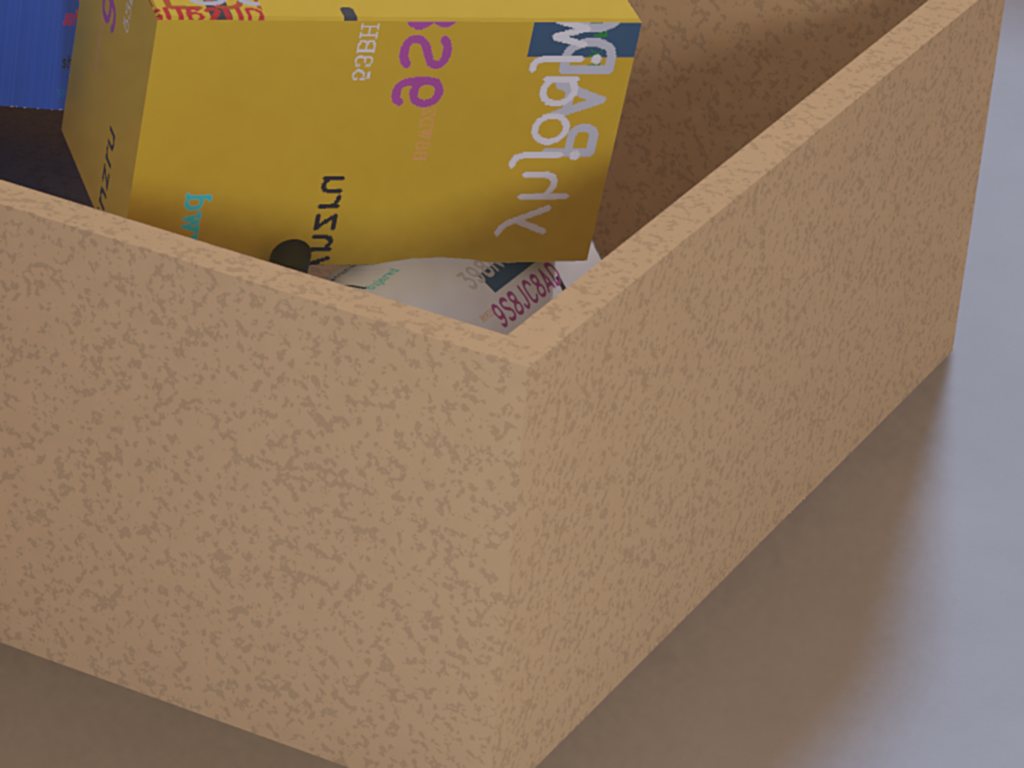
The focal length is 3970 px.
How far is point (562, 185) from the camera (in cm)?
104.8
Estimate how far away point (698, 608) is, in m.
1.034
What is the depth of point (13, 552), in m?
0.978
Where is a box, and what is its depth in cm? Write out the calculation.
Pixel: (353, 122)
Edges: (63, 133), (616, 133)
Size in pixels = 616 - 63 = 553 px
True size ≈ 14.9 cm
Distance from the camera = focal length × true size / size in pixels = 3970 × 14.9 / 553 = 107.0 cm
